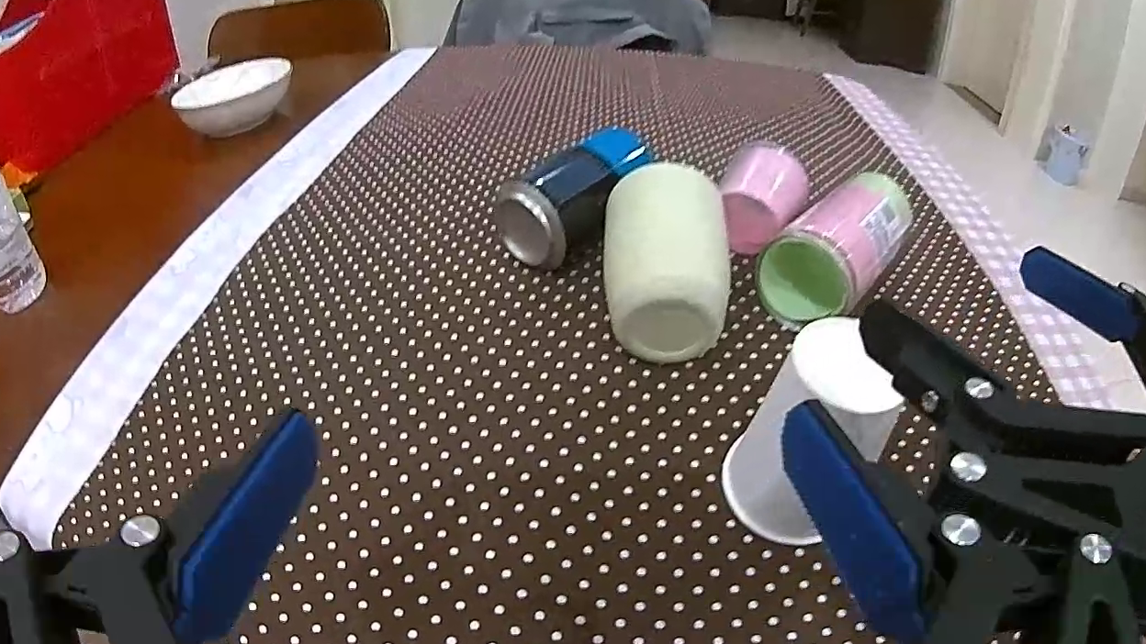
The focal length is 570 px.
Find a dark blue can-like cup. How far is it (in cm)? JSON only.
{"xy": [550, 209], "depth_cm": 34.5}
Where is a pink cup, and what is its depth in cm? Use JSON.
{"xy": [764, 184], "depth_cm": 37.3}
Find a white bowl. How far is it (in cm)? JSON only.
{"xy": [229, 101], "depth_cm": 56.8}
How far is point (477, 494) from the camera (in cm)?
24.2
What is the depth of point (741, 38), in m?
3.609
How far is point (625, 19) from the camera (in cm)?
100.9
